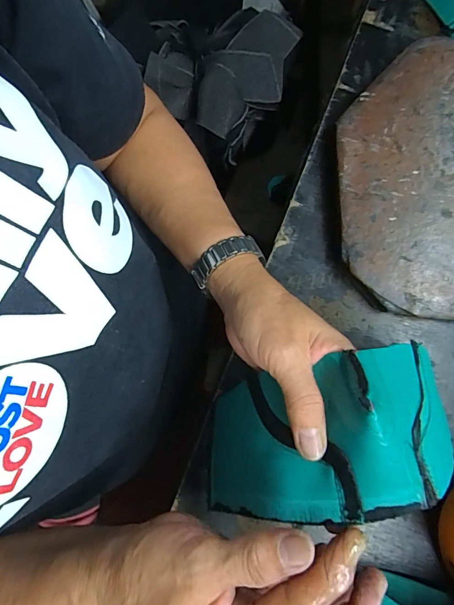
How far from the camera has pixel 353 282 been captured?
32.0cm

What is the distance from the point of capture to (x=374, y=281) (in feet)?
0.997

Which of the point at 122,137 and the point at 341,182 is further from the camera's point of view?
the point at 341,182

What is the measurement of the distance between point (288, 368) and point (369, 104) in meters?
0.262

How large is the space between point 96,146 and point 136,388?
17.9 centimetres

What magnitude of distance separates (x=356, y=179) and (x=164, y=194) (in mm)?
168

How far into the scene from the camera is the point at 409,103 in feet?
1.025

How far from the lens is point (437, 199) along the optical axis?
30.6 cm

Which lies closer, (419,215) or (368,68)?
(419,215)

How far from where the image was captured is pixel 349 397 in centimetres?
20.3

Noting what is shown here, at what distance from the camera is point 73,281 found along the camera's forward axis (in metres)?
0.208

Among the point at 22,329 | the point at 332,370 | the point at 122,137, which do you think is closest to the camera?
the point at 22,329

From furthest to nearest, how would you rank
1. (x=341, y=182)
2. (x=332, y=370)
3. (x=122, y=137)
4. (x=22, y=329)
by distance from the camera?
(x=341, y=182)
(x=122, y=137)
(x=332, y=370)
(x=22, y=329)

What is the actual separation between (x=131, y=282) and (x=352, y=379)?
6.04 inches

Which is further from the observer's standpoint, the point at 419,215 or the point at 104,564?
the point at 419,215

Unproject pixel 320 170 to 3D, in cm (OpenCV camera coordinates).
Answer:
(9.0, -12.7, 33.1)

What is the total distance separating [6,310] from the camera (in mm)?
187

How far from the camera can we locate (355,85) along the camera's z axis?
338 mm

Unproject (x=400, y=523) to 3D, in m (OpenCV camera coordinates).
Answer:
(0.142, 0.175, 0.308)

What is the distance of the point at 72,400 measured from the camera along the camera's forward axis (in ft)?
0.773

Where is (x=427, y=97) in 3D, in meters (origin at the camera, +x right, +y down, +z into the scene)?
(0.186, -0.191, 0.310)

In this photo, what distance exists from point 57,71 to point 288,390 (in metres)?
0.217

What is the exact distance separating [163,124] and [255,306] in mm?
189
